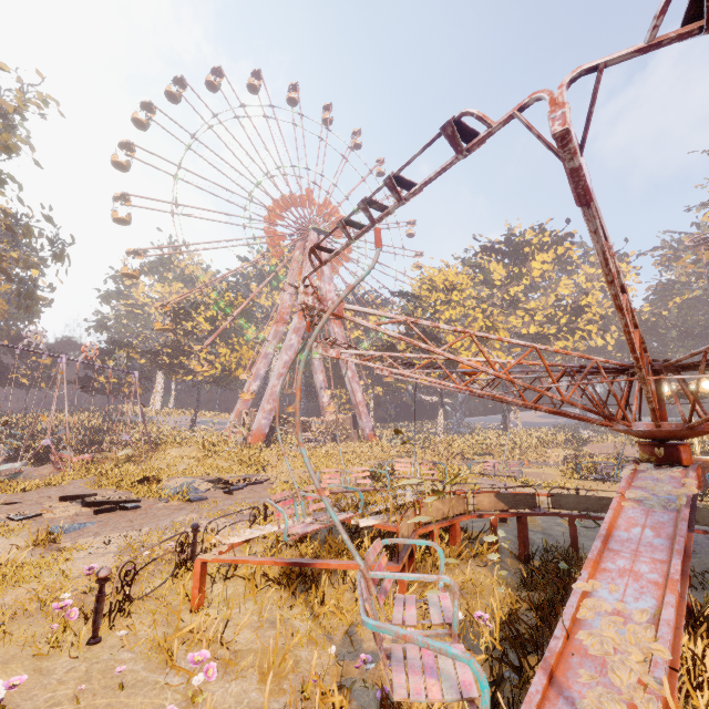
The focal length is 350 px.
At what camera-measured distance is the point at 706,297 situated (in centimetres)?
6488

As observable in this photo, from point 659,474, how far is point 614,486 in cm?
1529

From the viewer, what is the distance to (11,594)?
498cm

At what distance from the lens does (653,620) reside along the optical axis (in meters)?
2.54

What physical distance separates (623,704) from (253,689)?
3084mm

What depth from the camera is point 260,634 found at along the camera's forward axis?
4242 millimetres

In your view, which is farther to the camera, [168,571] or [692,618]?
[168,571]

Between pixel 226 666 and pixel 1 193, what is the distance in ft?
104

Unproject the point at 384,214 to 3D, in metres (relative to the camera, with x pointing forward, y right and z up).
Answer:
(2.46, 0.21, 0.97)

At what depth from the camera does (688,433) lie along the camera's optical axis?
14.3 feet

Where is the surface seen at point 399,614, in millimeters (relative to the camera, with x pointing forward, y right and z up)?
(2260, 286, -1656)

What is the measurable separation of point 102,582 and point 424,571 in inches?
182

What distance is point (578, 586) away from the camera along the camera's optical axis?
2.92 meters

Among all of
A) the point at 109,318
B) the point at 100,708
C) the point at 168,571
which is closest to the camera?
the point at 100,708

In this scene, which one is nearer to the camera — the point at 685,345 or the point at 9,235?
the point at 9,235

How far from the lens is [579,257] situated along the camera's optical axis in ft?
214

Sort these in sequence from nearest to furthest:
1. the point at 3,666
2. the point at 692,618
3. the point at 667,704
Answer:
the point at 667,704, the point at 3,666, the point at 692,618

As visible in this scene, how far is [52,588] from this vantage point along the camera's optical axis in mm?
5164

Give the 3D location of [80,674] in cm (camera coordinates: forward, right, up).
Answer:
(352, -272, -317)

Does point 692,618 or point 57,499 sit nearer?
point 692,618

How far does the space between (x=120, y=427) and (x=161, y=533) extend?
4894 centimetres

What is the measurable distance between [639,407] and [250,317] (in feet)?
220

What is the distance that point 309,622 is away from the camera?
424cm
